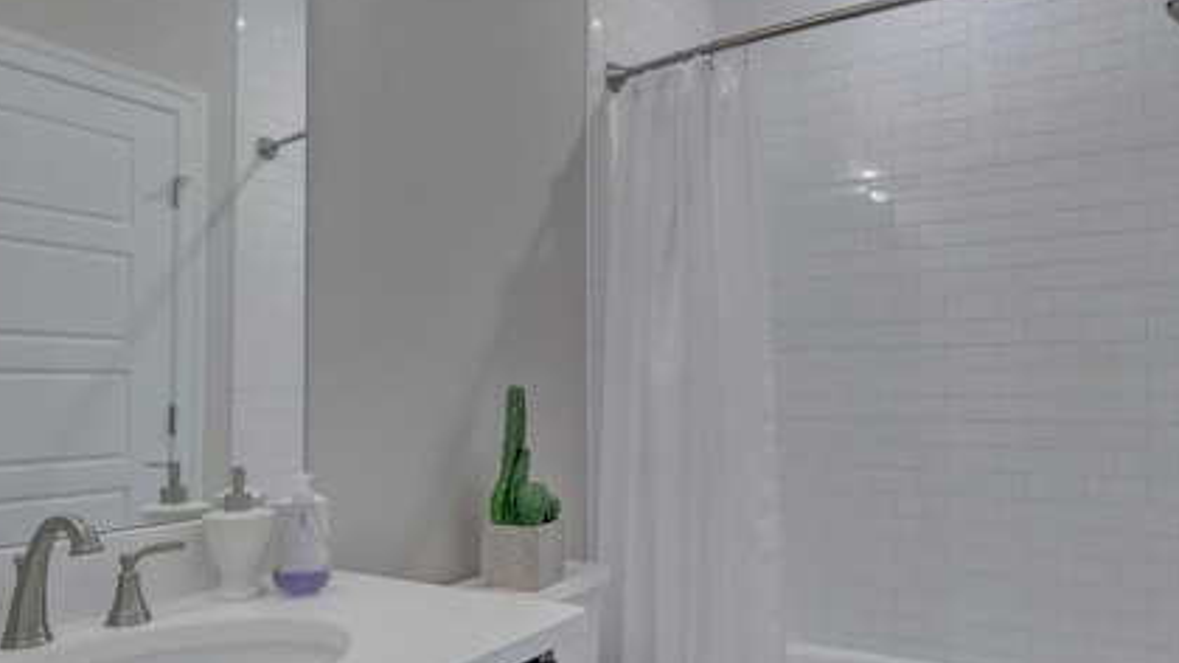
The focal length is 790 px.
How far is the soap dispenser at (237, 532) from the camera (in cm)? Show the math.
Endpoints: (243, 466), (220, 598)
Physical size ≈ 18.7 cm
Size in the image = √((243 − 220)² + (598 − 466)²) = 134 px
Depth = focal length × physical size ÷ size in the image = 790 × 18.7 ÷ 134 = 110.2 cm
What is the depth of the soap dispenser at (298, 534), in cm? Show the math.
Endpoints: (301, 472), (301, 596)
Physical size ≈ 17.8 cm
Size in the image = 596 − 472 = 124 px
Depth = focal length × physical size ÷ size in the image = 790 × 17.8 ÷ 124 = 113.4 cm
